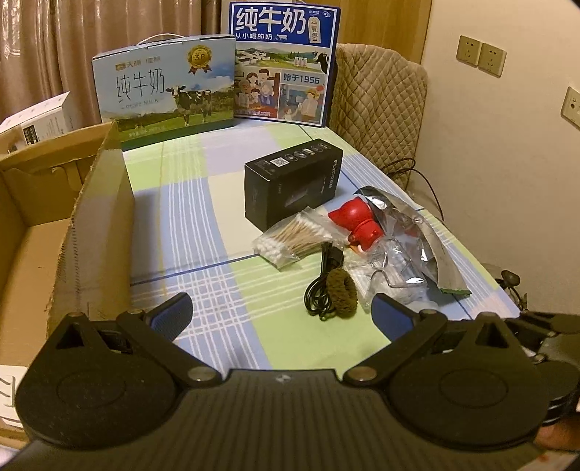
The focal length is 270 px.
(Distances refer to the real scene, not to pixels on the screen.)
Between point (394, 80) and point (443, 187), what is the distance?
1.321 feet

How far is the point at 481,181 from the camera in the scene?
2.271ft

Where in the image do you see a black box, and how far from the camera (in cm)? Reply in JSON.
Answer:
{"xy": [291, 183], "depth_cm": 30.3}

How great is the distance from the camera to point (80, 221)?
0.145 metres

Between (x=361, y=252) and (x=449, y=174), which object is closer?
(x=361, y=252)

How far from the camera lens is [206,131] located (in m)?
0.522

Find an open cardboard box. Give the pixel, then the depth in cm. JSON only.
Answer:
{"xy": [99, 224], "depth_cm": 18.3}

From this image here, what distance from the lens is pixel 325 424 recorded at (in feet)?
0.147

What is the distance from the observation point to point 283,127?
0.563 m

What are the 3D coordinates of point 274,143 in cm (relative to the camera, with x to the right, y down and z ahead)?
(-2.8, -17.5, 50.3)

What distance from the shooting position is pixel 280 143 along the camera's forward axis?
505 millimetres

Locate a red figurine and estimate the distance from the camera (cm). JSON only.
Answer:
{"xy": [357, 220], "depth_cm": 31.6}

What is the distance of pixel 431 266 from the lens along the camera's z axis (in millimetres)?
252

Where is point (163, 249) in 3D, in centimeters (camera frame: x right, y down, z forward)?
(-14.7, 1.7, 29.4)

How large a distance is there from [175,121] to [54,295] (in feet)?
1.521

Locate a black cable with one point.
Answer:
(321,286)

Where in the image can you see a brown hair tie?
[343,291]

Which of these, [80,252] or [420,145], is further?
[420,145]

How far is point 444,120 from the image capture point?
0.744 metres

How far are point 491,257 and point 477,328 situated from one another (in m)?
0.876

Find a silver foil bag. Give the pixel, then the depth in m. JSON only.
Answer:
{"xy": [425, 231], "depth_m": 0.273}

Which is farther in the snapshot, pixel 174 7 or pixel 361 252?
pixel 174 7

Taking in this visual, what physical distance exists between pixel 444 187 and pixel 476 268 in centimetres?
63.0
